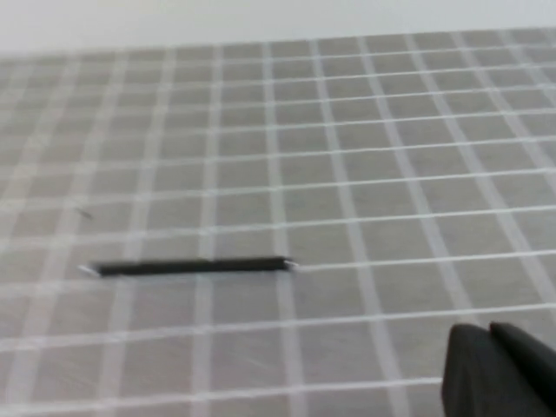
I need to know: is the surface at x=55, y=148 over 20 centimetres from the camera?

Yes.

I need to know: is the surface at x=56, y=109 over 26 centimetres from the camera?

Yes.

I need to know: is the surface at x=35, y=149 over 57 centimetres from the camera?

No.

